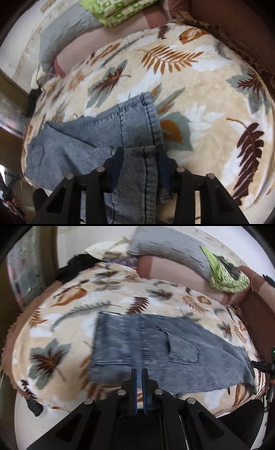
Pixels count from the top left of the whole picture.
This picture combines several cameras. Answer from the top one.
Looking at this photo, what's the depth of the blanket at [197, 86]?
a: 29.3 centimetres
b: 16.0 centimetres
b
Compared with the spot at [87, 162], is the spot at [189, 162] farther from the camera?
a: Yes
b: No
b
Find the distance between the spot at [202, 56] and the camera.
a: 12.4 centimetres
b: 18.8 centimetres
b
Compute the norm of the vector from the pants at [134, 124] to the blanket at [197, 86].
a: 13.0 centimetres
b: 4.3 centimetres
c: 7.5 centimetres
a
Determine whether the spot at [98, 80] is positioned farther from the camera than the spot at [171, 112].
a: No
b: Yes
b
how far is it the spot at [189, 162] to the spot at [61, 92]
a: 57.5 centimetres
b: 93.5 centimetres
a
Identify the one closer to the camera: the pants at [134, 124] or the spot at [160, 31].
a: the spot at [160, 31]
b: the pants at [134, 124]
b
